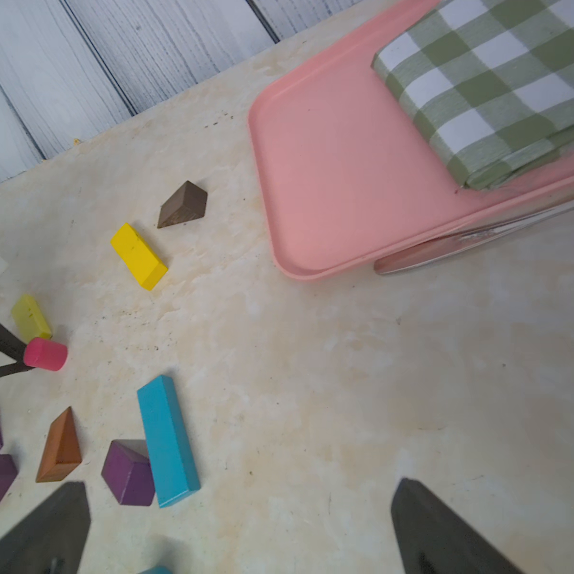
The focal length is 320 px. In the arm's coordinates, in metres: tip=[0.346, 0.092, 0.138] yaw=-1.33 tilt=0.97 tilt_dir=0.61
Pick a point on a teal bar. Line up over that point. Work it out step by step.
Teal bar: pixel (174, 471)
Spot straight below the gripper: (341, 474)
Error right in the image ~ -0.118 m
Error up in the image ~ -0.001 m
Image right, in the arm's axes = (cos(yaw), sin(yaw)) = (cos(-1.33), sin(-1.33)) = (0.238, -0.971)
Image up, in the arm's axes = (-sin(yaw), cos(yaw)) = (0.971, 0.238)
Move = error right * image right + error up * image up = -0.118 * (0.238, -0.971) + (-0.001) * (0.971, 0.238) = (-0.029, 0.114) m
New position = tip + move = (0.346, 0.092) + (-0.029, 0.114) = (0.317, 0.206) m
Distance to move = sqrt((-0.029)**2 + 0.114**2) = 0.118 m
Lined up before the move (within 0.02 m)? 0.118 >= 0.02, so no
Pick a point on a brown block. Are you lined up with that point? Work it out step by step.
Brown block: pixel (62, 447)
Spot straight below the gripper: (341, 474)
Error right in the image ~ -0.252 m
Error up in the image ~ 0.014 m
Image right, in the arm's axes = (cos(yaw), sin(yaw)) = (cos(-1.33), sin(-1.33)) = (0.238, -0.971)
Image up, in the arm's axes = (-sin(yaw), cos(yaw)) = (0.971, 0.238)
Move = error right * image right + error up * image up = -0.252 * (0.238, -0.971) + 0.014 * (0.971, 0.238) = (-0.046, 0.248) m
New position = tip + move = (0.346, 0.092) + (-0.046, 0.248) = (0.300, 0.340) m
Distance to move = sqrt((-0.046)**2 + 0.248**2) = 0.252 m
Lined up (within 0.02 m)? 0.252 >= 0.02, so no
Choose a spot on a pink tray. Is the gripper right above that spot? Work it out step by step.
Pink tray: pixel (362, 194)
Spot straight below the gripper: (341, 474)
Error right in the image ~ 0.038 m
Error up in the image ~ 0.184 m
Image right, in the arm's axes = (cos(yaw), sin(yaw)) = (cos(-1.33), sin(-1.33)) = (0.238, -0.971)
Image up, in the arm's axes = (-sin(yaw), cos(yaw)) = (0.971, 0.238)
Move = error right * image right + error up * image up = 0.038 * (0.238, -0.971) + 0.184 * (0.971, 0.238) = (0.188, 0.007) m
New position = tip + move = (0.346, 0.092) + (0.188, 0.007) = (0.534, 0.099) m
Distance to move = sqrt(0.188**2 + 0.007**2) = 0.188 m
Lined up (within 0.02 m)? 0.188 >= 0.02, so no
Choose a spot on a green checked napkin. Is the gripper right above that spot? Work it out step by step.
Green checked napkin: pixel (515, 80)
Spot straight below the gripper: (341, 474)
Error right in the image ~ 0.140 m
Error up in the image ~ 0.219 m
Image right, in the arm's axes = (cos(yaw), sin(yaw)) = (cos(-1.33), sin(-1.33)) = (0.238, -0.971)
Image up, in the arm's axes = (-sin(yaw), cos(yaw)) = (0.971, 0.238)
Move = error right * image right + error up * image up = 0.140 * (0.238, -0.971) + 0.219 * (0.971, 0.238) = (0.246, -0.084) m
New position = tip + move = (0.346, 0.092) + (0.246, -0.084) = (0.592, 0.008) m
Distance to move = sqrt(0.246**2 + (-0.084)**2) = 0.260 m
Lined up (within 0.02 m)? 0.260 >= 0.02, so no
